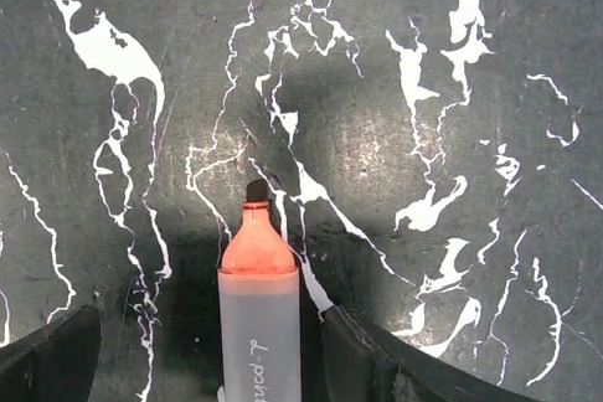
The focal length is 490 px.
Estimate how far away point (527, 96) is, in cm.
13.5
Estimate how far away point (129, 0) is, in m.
0.14
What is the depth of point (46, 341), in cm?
10.8
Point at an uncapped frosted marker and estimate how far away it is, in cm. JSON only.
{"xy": [259, 392], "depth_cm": 14.6}
